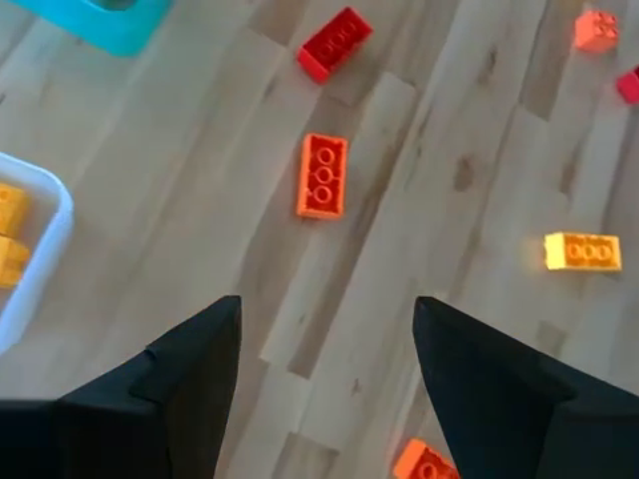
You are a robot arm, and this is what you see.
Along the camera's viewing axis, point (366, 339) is 14 in out.
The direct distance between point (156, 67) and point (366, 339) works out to 11 in.
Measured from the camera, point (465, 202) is 16 in away.
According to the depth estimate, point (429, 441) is 14 in from the camera.
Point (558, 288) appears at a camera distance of 16 in.
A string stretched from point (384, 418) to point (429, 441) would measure 2 in.
